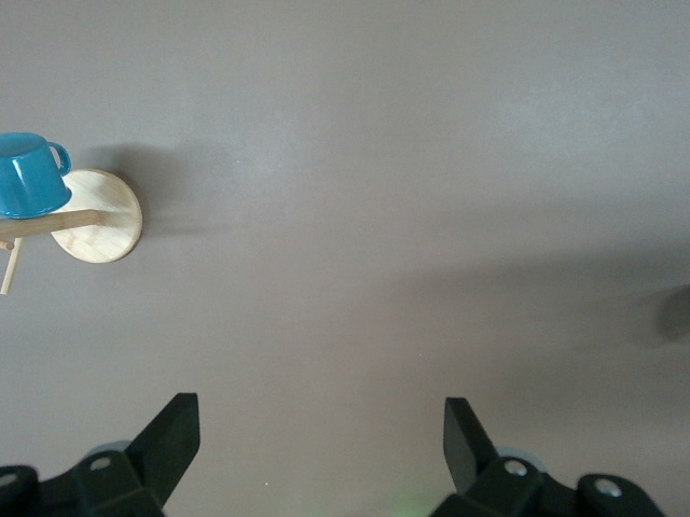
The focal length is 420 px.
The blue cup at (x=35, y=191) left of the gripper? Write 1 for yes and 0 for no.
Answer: 1
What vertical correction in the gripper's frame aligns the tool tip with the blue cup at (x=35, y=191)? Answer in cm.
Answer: up by 11.4 cm
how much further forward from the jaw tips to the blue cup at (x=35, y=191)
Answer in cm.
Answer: about 28.7 cm
